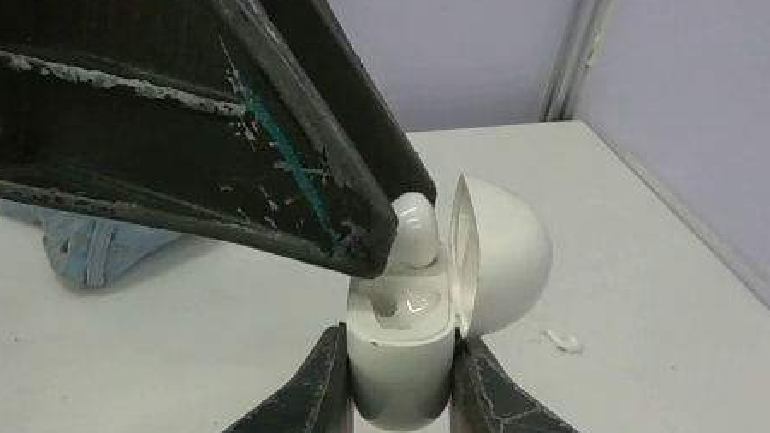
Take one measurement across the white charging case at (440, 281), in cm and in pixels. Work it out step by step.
Physical span ≈ 4.8 cm
Edge pixels: (352, 384), (514, 196)
Span in pixels = √((514 − 352)² + (384 − 196)²) = 248 px
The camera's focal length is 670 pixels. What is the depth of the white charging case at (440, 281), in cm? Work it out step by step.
Depth = focal length × physical span / span in pixels = 670 × 4.8 / 248 = 13.0 cm
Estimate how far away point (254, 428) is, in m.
0.09
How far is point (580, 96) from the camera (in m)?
0.89
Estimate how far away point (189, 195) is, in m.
0.12
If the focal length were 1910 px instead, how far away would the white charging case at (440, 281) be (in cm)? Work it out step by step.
Depth = focal length × physical span / span in pixels = 1910 × 4.8 / 248 = 37.0 cm
